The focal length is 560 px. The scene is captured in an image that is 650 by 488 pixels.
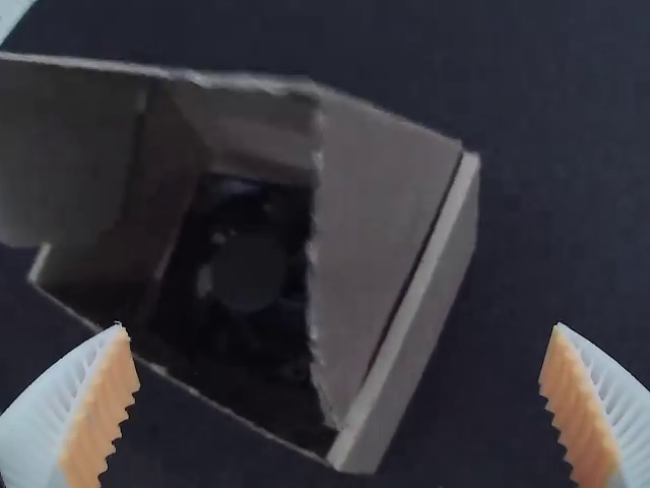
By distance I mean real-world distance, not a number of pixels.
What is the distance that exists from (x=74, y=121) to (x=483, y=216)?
8.54 inches

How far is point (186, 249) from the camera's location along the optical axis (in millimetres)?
294

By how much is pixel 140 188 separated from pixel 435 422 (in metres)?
0.197

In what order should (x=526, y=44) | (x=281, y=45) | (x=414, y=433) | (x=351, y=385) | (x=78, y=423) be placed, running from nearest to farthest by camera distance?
(x=78, y=423), (x=351, y=385), (x=414, y=433), (x=526, y=44), (x=281, y=45)

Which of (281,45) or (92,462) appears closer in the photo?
(92,462)

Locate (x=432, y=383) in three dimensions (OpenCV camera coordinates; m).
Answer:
(0.050, 0.064, 0.272)

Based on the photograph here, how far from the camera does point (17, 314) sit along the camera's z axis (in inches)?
13.78

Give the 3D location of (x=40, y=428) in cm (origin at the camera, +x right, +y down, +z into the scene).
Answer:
(-6.2, 3.7, 9.8)

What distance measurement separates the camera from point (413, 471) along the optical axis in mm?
258

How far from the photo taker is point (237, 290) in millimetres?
278

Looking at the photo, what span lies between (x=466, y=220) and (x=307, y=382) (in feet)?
0.349

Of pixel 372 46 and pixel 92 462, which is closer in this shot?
pixel 92 462

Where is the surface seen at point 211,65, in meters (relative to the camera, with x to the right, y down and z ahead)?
(-0.089, -0.140, 0.381)

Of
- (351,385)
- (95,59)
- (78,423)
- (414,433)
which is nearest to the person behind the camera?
(78,423)

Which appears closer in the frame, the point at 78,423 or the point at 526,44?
the point at 78,423

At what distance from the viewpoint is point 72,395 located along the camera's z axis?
0.364 feet

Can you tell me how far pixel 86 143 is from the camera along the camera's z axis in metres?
0.239

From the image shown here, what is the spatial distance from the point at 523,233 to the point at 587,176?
55mm

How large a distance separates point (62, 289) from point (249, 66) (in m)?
0.206

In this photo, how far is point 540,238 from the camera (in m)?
0.284

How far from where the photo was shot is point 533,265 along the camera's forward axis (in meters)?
0.280

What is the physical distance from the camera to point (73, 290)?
262 millimetres

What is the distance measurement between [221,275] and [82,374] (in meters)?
0.166
